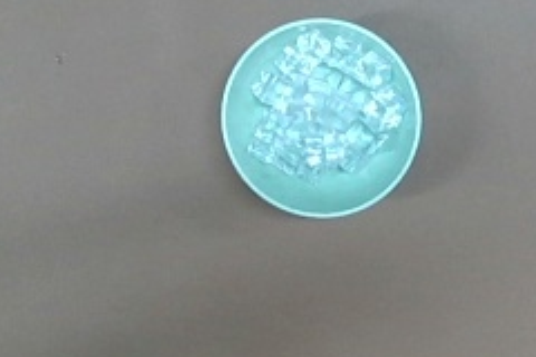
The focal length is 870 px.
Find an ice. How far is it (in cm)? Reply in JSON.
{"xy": [318, 112], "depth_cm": 59.9}
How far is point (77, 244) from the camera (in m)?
0.65
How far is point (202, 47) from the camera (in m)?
0.62
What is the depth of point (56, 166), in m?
0.64
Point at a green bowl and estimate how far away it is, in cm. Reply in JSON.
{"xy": [237, 99], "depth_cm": 58.8}
